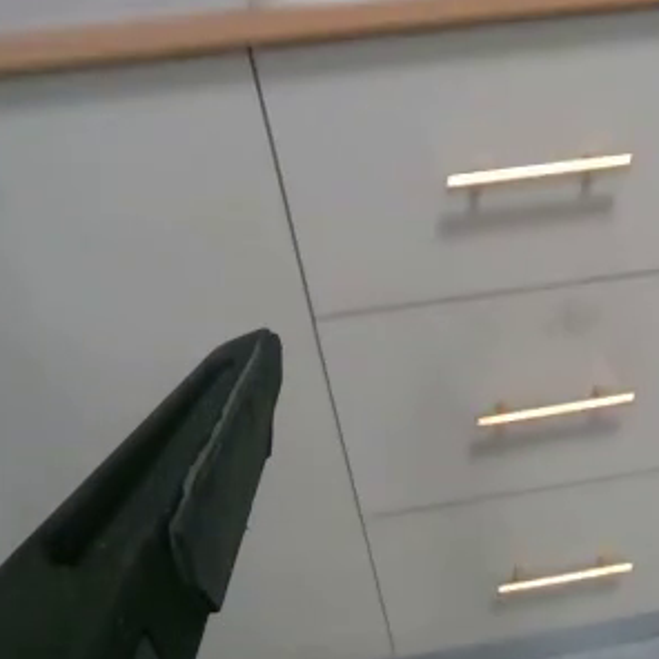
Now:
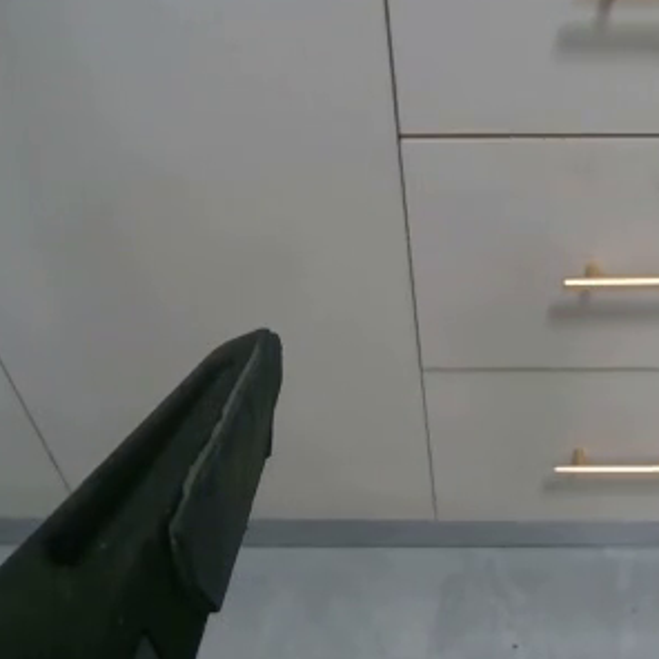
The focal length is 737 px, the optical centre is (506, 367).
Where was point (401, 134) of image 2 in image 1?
[316, 317]
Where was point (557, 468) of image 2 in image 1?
[501, 588]
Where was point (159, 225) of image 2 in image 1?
[100, 425]
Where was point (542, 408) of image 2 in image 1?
[478, 535]
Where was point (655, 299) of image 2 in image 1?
[561, 423]
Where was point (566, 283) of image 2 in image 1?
[480, 422]
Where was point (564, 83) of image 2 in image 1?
[450, 259]
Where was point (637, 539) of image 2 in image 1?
[590, 641]
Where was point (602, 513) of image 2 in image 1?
[551, 622]
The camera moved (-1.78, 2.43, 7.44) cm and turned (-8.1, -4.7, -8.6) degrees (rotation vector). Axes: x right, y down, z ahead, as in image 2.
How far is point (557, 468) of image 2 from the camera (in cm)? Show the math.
Match in image 1: (501, 588)
Lens distortion: small
With the camera's turn undone = (501, 588) rotated by (8.1, 4.7, 8.6) degrees = (536, 480)
Shift in x = 536 - 557 = -21 px
Pixels from centre = 536 - 506 = 30 px
Depth = (focal length * move right - pixels from centre * move ahead) / shift = (737 * (-1.78) - 30 * 7.44) / (-21) = (-1311.86 - 223.2) / (-21) = -1535.06 / (-21) = 73.1 cm
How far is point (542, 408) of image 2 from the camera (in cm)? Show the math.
Match in image 1: (478, 535)
Lens distortion: small
With the camera's turn undone = (478, 535) rotated by (8.1, 4.7, 8.6) degrees = (522, 427)
Shift in x = 522 - 542 = -20 px
Pixels from centre = 522 - 506 = 16 px
Depth = (focal length * move right - pixels from centre * move ahead) / shift = (737 * (-1.78) - 16 * 7.44) / (-20) = (-1311.86 - 119.04) / (-20) = -1430.9 / (-20) = 71.5 cm
